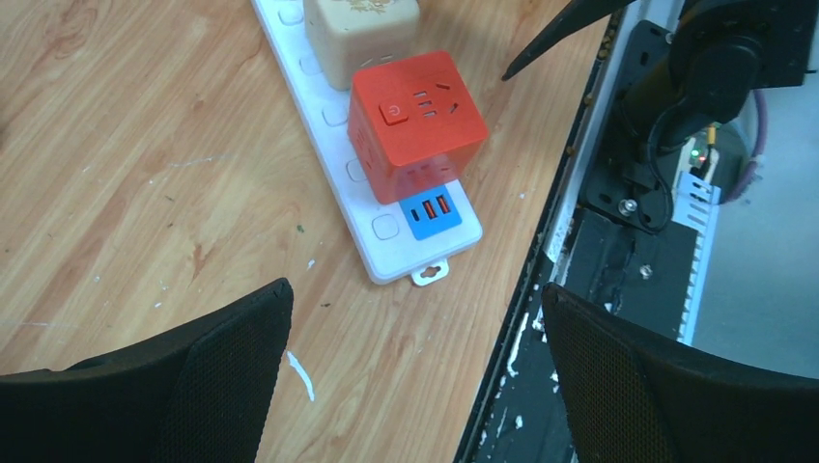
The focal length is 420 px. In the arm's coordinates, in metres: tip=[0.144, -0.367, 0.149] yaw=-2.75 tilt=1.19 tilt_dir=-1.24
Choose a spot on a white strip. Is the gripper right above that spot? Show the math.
White strip: at (296, 364)
Spot straight below the gripper: (385, 324)
Gap right in the picture: about -0.054 m
Gap up in the picture: about -0.026 m
Picture right, in the arm's axes = (cos(yaw), sin(yaw)) = (cos(-2.75), sin(-2.75)) = (-0.924, -0.382)
Picture up, in the arm's axes = (-sin(yaw), cos(yaw)) = (0.382, -0.924)
Move = gap right * picture right + gap up * picture up = -0.054 * (-0.924, -0.382) + (-0.026) * (0.382, -0.924) = (0.040, 0.045) m
New position = tip + move = (0.144, -0.367) + (0.040, 0.045) = (0.184, -0.322) m
Length of the move = sqrt(0.040^2 + 0.045^2) = 0.060 m
Lined up (within 0.02 m)? 0.060 >= 0.02, so no
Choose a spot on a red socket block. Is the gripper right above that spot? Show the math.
Red socket block: at (416, 129)
Spot straight below the gripper: (385, 324)
Gap right in the picture: about 0.005 m
Gap up in the picture: about 0.092 m
Picture right, in the arm's axes = (cos(yaw), sin(yaw)) = (cos(-2.75), sin(-2.75)) = (-0.924, -0.382)
Picture up, in the arm's axes = (-sin(yaw), cos(yaw)) = (0.382, -0.924)
Move = gap right * picture right + gap up * picture up = 0.005 * (-0.924, -0.382) + 0.092 * (0.382, -0.924) = (0.031, -0.087) m
New position = tip + move = (0.144, -0.367) + (0.031, -0.087) = (0.175, -0.454) m
Length of the move = sqrt(0.031^2 + (-0.087)^2) = 0.092 m
Lined up (within 0.02 m)? 0.092 >= 0.02, so no
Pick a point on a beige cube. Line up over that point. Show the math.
Beige cube: at (362, 31)
Spot straight below the gripper: (385, 324)
Gap right in the picture: about -0.026 m
Gap up in the picture: about 0.151 m
Picture right, in the arm's axes = (cos(yaw), sin(yaw)) = (cos(-2.75), sin(-2.75)) = (-0.924, -0.382)
Picture up, in the arm's axes = (-sin(yaw), cos(yaw)) = (0.382, -0.924)
Move = gap right * picture right + gap up * picture up = -0.026 * (-0.924, -0.382) + 0.151 * (0.382, -0.924) = (0.082, -0.130) m
New position = tip + move = (0.144, -0.367) + (0.082, -0.130) = (0.226, -0.497) m
Length of the move = sqrt(0.082^2 + (-0.130)^2) = 0.154 m
Lined up to begin with (within 0.02 m)? 0.154 >= 0.02, so no
